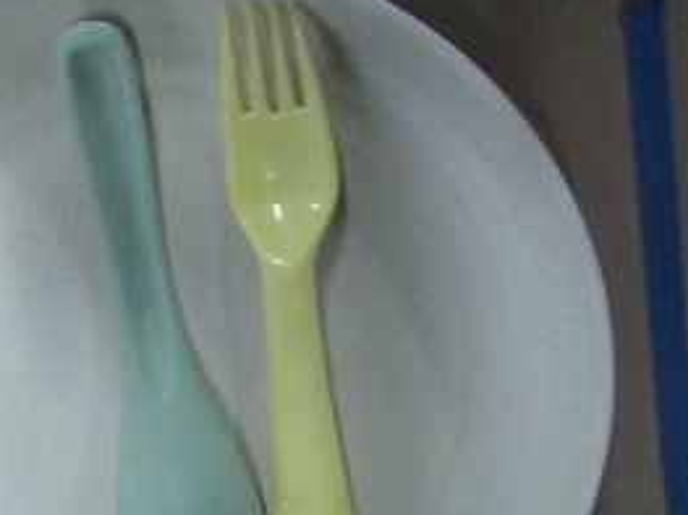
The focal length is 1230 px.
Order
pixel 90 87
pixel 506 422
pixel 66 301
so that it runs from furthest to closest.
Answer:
pixel 506 422 → pixel 66 301 → pixel 90 87

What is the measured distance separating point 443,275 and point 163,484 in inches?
3.41

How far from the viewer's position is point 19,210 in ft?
0.936

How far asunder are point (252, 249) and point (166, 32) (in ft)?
0.180

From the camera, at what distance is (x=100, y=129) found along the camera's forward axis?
274 mm

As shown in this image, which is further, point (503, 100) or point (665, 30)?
point (665, 30)

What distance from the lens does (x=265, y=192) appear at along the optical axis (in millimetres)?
280

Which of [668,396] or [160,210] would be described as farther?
[668,396]

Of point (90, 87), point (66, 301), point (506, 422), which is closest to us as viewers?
point (90, 87)

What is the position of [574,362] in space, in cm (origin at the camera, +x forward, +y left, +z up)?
(30.8, -5.6, -2.6)

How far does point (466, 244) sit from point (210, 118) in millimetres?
69

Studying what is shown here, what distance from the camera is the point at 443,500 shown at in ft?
1.043

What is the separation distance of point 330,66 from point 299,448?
3.49 inches

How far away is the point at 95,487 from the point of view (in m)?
0.302

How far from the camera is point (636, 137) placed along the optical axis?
309mm

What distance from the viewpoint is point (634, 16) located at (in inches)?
11.94

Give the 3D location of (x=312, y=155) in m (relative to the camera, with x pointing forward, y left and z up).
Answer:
(0.279, 0.007, 0.023)

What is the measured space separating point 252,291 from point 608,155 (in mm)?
91

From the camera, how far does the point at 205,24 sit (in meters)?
0.280

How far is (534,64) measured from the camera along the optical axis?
0.301m

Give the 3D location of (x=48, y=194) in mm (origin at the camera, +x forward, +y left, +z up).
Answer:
(286, 70, 15)

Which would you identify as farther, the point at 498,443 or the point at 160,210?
the point at 498,443

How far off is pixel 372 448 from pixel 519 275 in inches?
2.21
